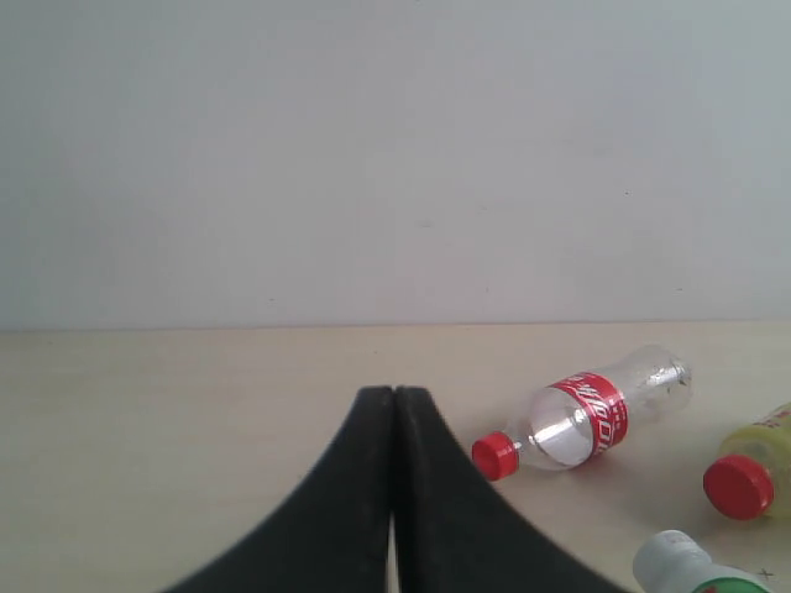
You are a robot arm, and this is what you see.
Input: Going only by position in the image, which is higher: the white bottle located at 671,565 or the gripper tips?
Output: The gripper tips
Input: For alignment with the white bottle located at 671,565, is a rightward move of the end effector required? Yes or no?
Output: Yes
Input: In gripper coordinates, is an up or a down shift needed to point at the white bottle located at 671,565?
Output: Down
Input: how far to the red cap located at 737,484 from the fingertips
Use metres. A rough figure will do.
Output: 0.39 metres
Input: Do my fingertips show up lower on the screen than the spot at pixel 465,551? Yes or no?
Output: No
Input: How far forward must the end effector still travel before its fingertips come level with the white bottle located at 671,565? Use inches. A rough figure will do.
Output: 6 inches
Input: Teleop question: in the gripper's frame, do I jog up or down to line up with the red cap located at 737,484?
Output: Down
